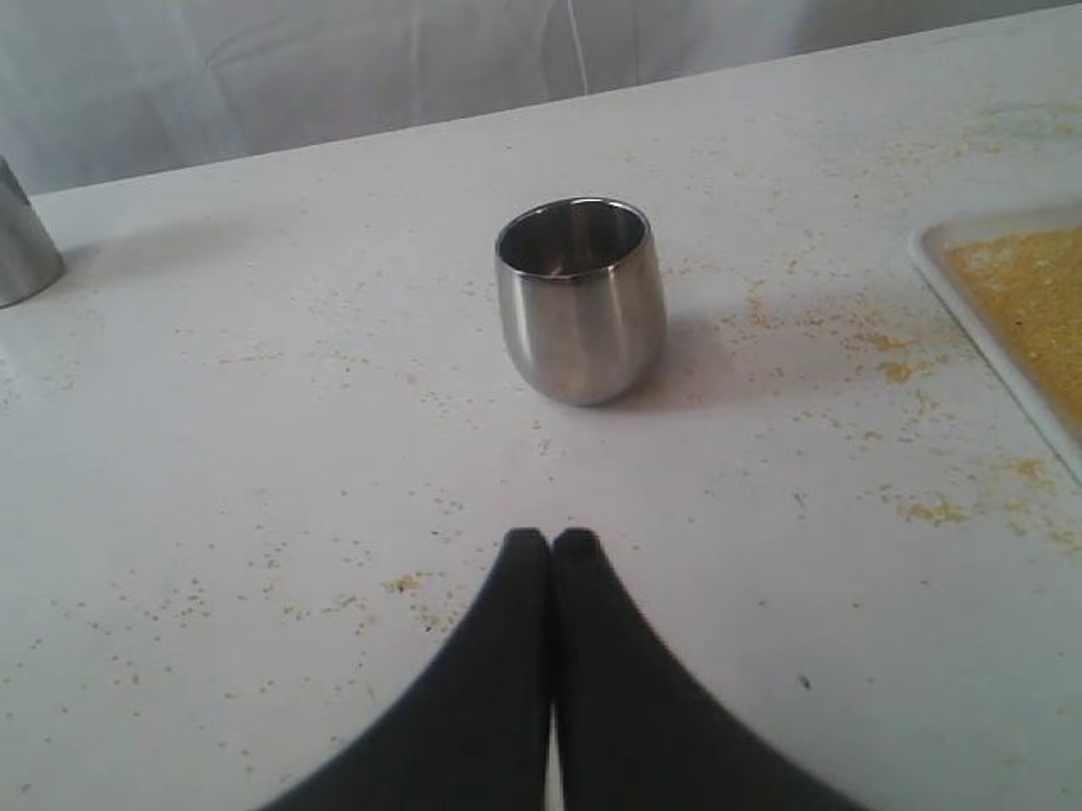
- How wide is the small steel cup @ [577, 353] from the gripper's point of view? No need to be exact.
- 7 centimetres
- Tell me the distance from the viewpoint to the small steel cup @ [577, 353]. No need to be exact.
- 34 centimetres
